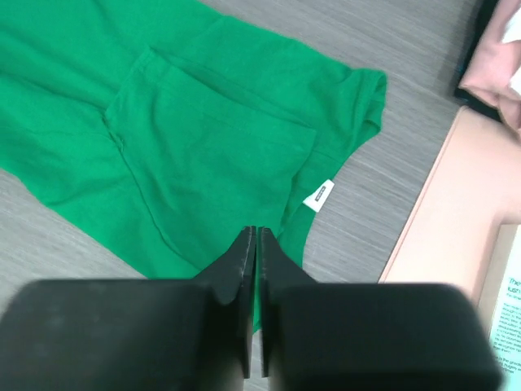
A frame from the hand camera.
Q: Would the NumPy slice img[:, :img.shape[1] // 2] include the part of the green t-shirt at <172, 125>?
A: yes
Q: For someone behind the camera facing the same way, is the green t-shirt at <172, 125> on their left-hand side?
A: yes
